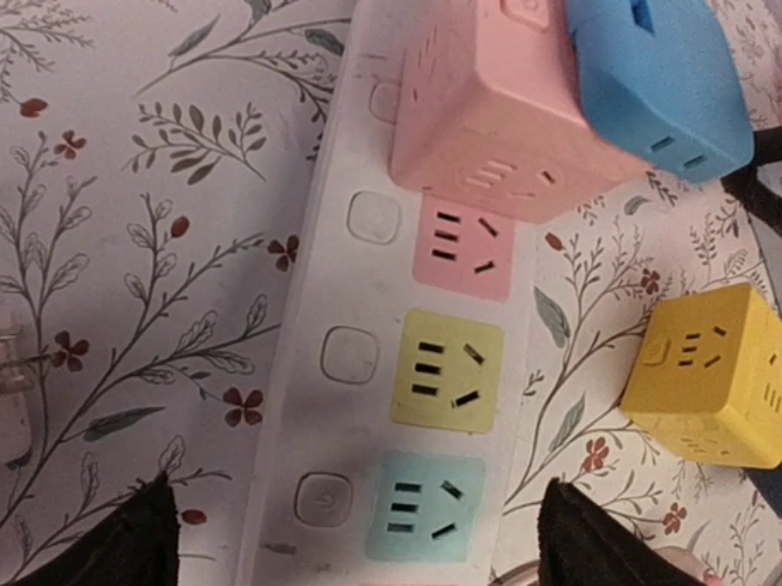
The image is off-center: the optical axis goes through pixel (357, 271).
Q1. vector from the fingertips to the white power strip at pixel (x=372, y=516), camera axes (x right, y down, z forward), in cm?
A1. [0.4, 1.8, 3.0]

